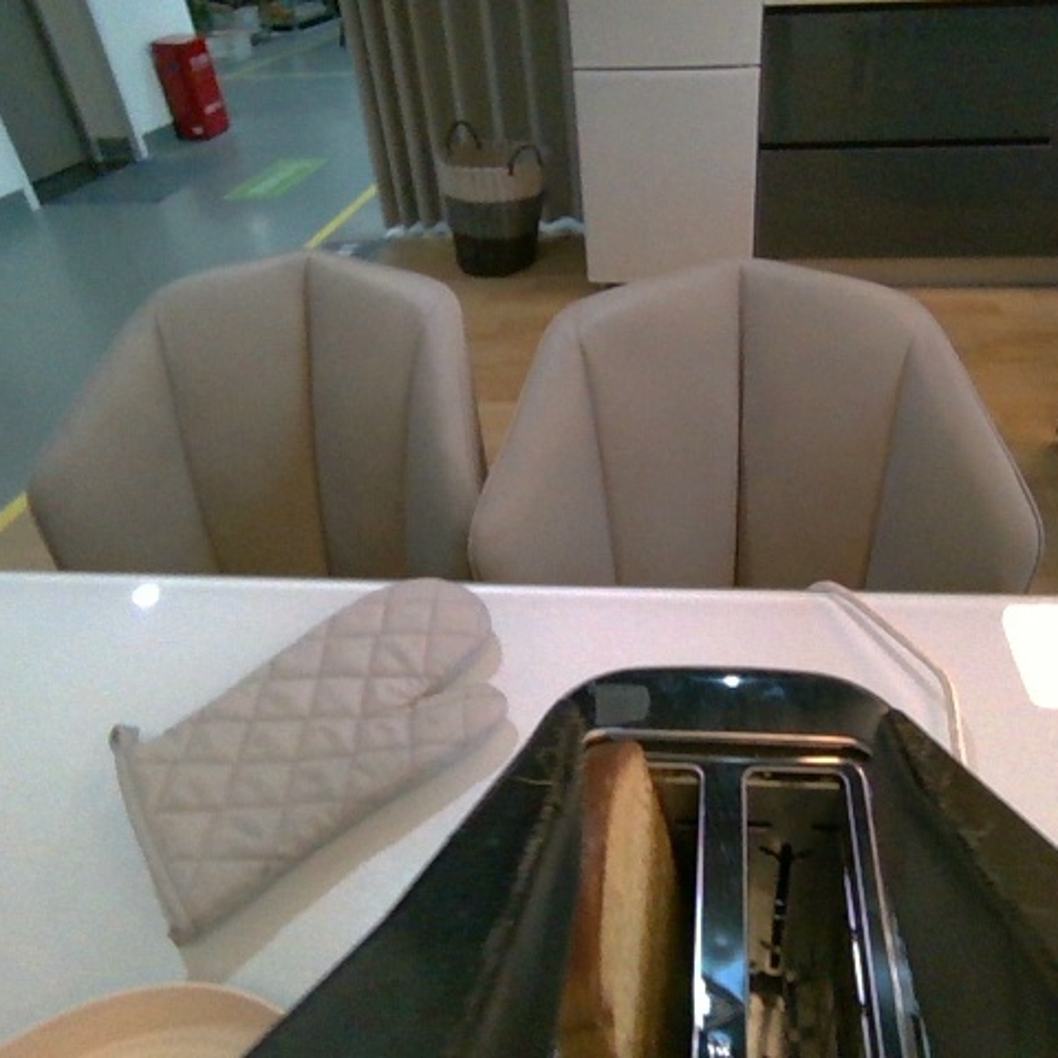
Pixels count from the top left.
The toaster lies at roughly 35 cm from the camera.
Depth comparison of the mitt and the bread: the farther is the mitt.
Measured along its longest side, the mitt is about 25 cm.
